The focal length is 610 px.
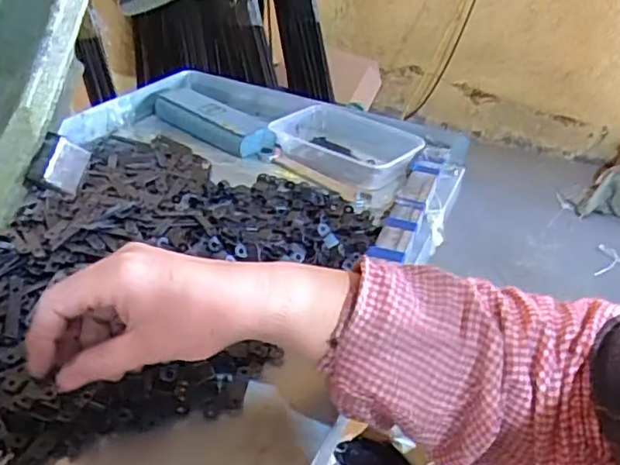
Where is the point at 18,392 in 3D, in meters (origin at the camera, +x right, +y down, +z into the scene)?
(-0.175, 0.096, 0.374)

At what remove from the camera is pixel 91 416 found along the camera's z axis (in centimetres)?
37.4

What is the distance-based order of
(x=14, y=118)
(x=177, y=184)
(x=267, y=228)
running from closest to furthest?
(x=14, y=118) → (x=267, y=228) → (x=177, y=184)

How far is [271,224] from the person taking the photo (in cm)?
56.4

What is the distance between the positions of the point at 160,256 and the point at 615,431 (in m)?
0.270

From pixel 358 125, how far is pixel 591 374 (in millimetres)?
465

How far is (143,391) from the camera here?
39.6 cm

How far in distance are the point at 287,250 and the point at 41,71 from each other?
0.301 metres

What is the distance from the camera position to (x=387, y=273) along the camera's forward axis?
36.8cm

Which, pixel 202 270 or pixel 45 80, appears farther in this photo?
pixel 202 270

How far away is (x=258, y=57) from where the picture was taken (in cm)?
167.3

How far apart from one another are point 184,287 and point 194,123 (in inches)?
17.59

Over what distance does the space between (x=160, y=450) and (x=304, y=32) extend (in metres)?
1.767

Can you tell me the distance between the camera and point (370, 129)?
74.4cm

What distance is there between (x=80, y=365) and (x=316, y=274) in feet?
0.472

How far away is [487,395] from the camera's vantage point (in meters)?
0.350

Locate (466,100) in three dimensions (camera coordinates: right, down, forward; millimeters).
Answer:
(737, -620, 2838)

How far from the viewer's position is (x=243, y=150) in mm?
706

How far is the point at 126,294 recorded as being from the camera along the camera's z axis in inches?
13.01

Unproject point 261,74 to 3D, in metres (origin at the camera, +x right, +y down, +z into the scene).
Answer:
(-0.138, -0.452, 1.755)

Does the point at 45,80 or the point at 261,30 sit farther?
the point at 261,30

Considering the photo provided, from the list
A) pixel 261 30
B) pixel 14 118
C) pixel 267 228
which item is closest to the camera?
pixel 14 118

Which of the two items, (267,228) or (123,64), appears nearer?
(267,228)
